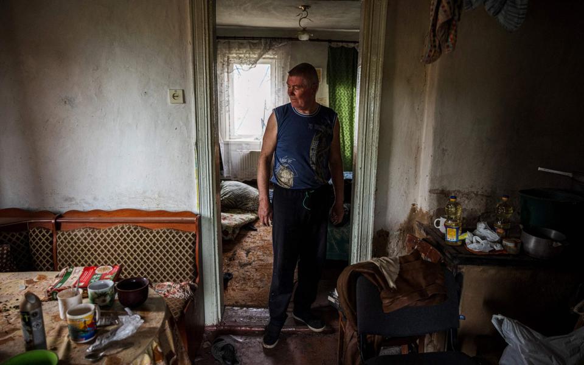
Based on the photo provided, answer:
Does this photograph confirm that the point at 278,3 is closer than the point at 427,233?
No

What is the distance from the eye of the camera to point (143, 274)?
2.29m

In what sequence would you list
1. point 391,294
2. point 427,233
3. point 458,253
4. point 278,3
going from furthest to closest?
point 278,3, point 427,233, point 458,253, point 391,294

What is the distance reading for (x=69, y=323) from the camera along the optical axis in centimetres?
113

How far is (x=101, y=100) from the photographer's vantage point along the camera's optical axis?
222 centimetres

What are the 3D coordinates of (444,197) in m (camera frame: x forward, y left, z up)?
(2.22, -1.01, -0.10)

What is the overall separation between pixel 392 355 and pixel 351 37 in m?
6.09

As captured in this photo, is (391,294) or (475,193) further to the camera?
(475,193)

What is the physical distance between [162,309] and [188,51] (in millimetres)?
1583

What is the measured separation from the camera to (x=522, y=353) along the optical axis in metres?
1.40

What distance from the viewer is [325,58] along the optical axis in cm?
637

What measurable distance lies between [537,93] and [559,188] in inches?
24.6

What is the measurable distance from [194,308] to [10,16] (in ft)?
7.26

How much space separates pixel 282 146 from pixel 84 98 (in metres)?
1.35

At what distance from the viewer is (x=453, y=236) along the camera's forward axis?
191 centimetres

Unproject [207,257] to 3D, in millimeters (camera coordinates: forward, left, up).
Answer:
(2416, 611, -541)

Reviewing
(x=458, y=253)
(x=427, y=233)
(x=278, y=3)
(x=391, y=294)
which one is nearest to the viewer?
(x=391, y=294)

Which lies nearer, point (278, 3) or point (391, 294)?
point (391, 294)

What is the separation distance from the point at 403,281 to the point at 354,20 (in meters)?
5.23

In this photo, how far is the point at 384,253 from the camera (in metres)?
2.46

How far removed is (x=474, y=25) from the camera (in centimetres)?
204

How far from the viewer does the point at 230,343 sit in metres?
2.32

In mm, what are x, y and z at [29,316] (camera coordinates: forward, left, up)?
(1033, 808, -411)
